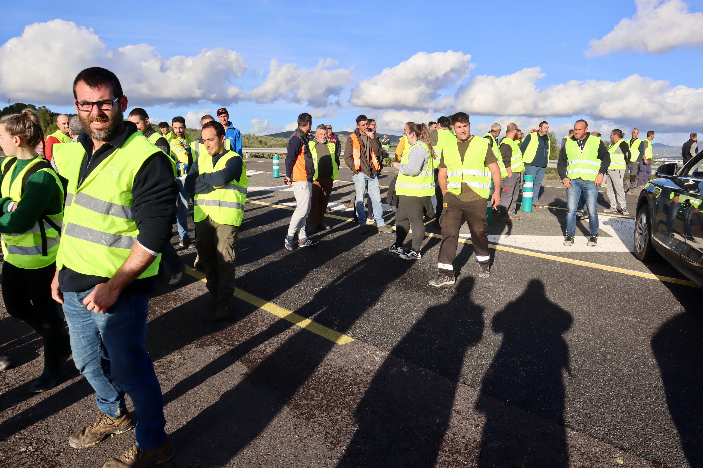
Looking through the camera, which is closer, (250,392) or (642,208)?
(250,392)

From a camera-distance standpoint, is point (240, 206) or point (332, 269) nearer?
point (240, 206)

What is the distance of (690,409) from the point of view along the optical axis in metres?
2.90

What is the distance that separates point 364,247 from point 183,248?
2746 mm

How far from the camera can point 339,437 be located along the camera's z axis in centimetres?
265

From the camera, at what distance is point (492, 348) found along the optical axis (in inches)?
148

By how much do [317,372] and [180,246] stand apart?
4.39m

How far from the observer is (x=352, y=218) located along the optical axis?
9.34 metres

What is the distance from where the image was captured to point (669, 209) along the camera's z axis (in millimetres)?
5223

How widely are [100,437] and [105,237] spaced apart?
4.24 feet

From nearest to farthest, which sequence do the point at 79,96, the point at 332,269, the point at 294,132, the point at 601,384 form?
1. the point at 79,96
2. the point at 601,384
3. the point at 332,269
4. the point at 294,132

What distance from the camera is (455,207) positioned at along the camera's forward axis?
5504 mm

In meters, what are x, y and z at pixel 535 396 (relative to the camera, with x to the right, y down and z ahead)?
(1.24, 1.09, 3.06)

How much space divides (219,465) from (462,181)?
408 centimetres

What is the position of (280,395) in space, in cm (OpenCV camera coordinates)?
(-47, 109, 305)

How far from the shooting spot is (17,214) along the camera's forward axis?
8.50ft

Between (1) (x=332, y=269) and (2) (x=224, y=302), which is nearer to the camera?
(2) (x=224, y=302)

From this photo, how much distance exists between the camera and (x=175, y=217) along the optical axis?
2092mm

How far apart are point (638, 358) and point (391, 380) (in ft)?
6.58

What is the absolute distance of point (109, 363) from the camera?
2482 millimetres

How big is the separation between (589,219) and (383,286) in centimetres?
388

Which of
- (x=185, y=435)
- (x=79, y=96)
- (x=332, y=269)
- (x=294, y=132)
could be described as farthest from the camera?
(x=294, y=132)

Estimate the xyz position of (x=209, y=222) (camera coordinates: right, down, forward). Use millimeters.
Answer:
(-1392, -113, 4449)
